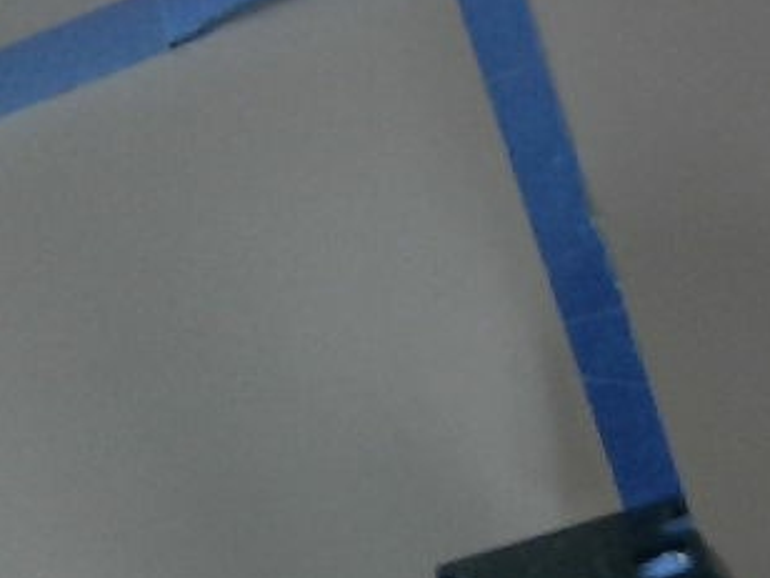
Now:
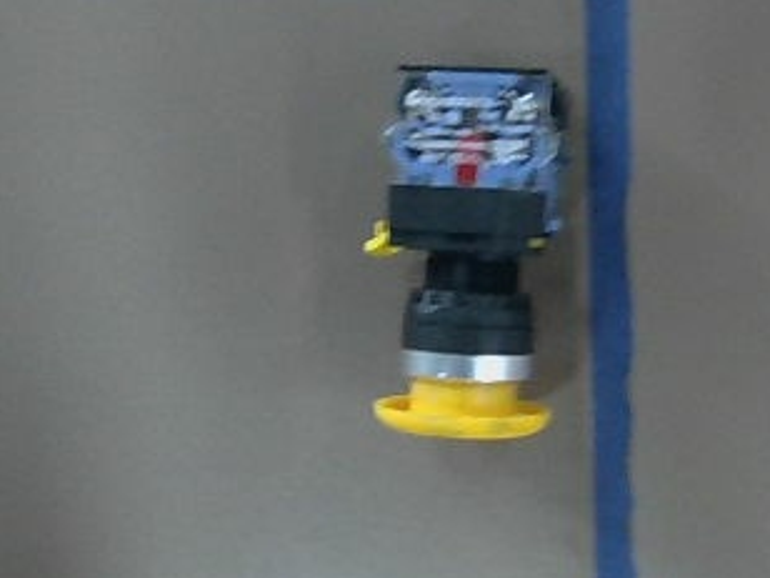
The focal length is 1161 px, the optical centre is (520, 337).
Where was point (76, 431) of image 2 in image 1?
out of view
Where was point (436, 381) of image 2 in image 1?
out of view
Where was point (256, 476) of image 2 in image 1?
out of view
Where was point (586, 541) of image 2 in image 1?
out of view
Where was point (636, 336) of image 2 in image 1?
out of view
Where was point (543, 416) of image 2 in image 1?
out of view
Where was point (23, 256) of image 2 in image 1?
out of view
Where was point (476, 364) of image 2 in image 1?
out of view
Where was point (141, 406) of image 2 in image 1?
out of view
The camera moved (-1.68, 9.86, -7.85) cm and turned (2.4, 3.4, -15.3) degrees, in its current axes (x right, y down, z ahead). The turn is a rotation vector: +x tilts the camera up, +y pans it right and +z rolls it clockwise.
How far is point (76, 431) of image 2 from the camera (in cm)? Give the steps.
In image 1: out of view, so can't triangulate
Depth by eye ≈ 29.2 cm
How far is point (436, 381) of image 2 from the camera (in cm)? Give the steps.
In image 1: out of view, so can't triangulate
Depth by eye ≈ 24.3 cm
